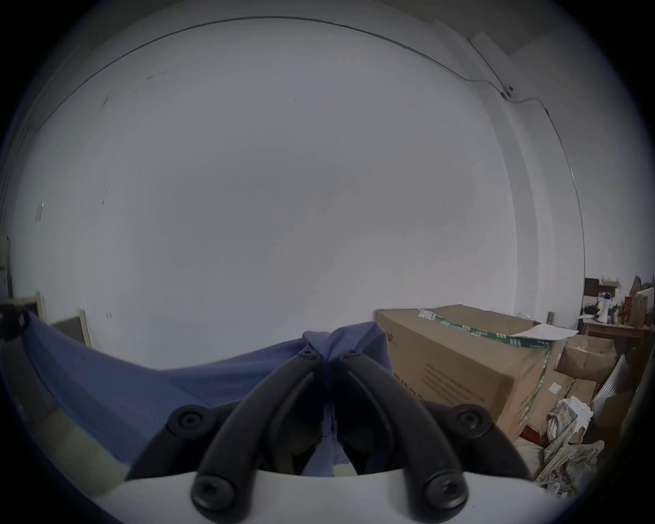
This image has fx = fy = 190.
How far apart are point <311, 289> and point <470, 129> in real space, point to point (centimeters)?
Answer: 174.0 centimeters
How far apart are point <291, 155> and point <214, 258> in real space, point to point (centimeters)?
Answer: 50.8 centimeters
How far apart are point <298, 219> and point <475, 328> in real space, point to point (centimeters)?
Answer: 76.0 centimeters
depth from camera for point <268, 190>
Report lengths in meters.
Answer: 0.691 meters
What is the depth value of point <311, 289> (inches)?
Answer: 28.7 inches
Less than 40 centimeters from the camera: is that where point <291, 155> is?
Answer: no
